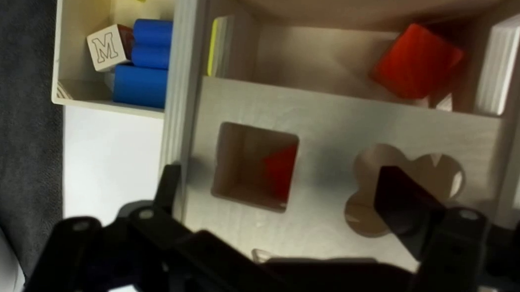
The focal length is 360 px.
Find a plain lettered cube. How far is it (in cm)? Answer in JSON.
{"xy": [109, 41], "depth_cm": 28.8}
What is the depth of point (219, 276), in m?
0.08
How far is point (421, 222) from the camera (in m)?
0.13
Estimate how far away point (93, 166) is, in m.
0.34
